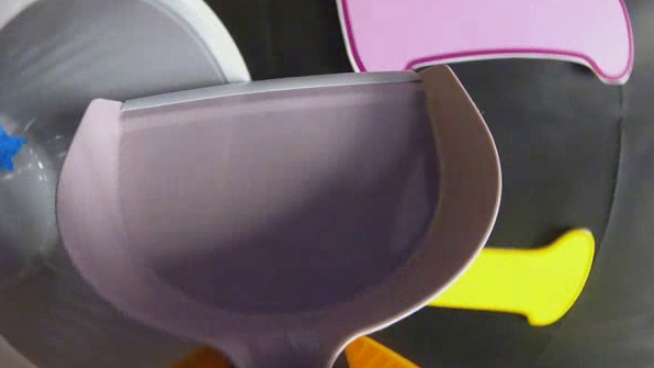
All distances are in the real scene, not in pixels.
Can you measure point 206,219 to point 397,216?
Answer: My estimate is 94 millimetres.
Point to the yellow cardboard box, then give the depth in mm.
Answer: There isn't a yellow cardboard box in this view.
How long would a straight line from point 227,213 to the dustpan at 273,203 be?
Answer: Somewhere around 23 millimetres.
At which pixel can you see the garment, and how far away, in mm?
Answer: I can't see the garment here.
